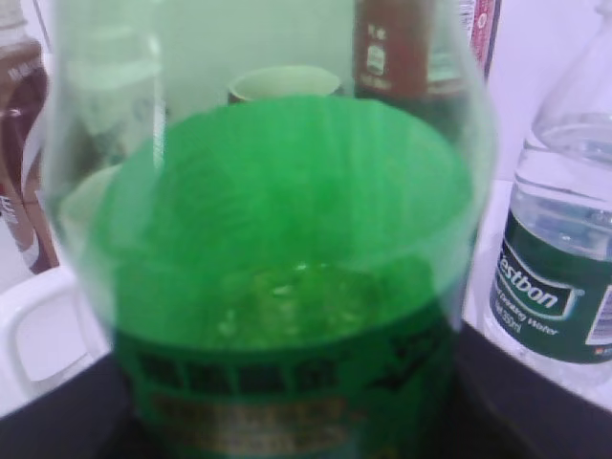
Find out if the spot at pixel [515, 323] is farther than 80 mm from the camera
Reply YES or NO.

YES

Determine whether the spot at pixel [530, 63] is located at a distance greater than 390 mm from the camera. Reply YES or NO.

NO

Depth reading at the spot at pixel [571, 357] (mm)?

172 mm

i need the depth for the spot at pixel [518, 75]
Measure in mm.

308 mm

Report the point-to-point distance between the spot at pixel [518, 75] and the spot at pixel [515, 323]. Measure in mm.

193 mm

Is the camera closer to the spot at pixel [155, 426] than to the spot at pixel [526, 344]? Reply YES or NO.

YES

